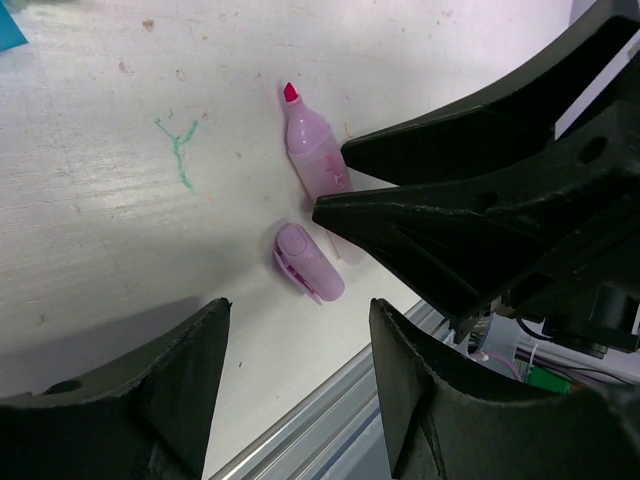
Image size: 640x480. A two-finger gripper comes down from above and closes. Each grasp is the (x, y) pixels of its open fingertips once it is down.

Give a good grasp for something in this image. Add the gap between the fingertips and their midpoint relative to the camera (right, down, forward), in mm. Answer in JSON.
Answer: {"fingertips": [[277, 305], [326, 246]], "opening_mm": 41, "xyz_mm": [-11, 15, 191]}

